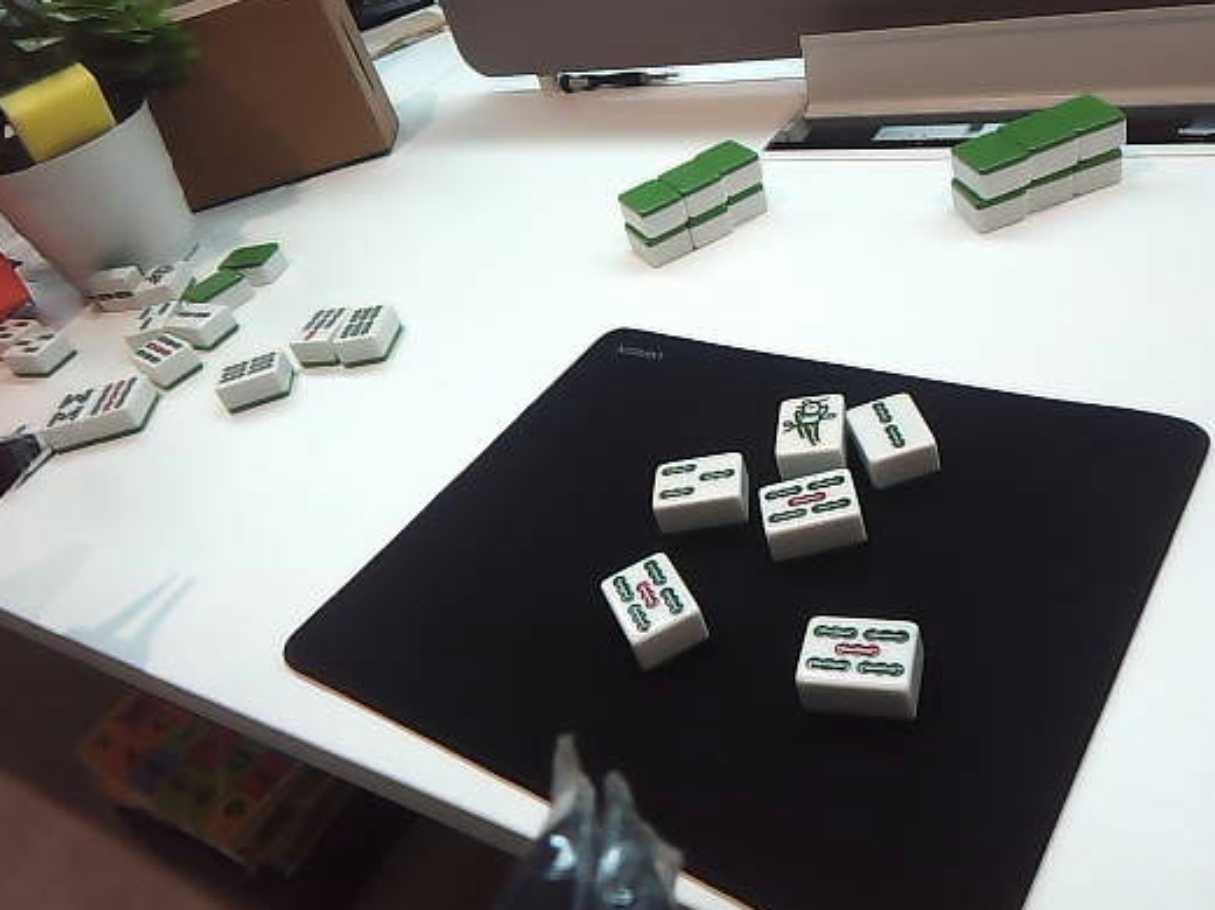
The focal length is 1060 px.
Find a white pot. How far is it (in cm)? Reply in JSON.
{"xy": [103, 206], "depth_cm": 90.6}
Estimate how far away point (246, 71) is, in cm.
101.9
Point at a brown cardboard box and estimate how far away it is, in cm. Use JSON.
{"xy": [276, 80], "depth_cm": 103.0}
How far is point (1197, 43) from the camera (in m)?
0.725
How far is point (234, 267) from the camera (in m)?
0.902
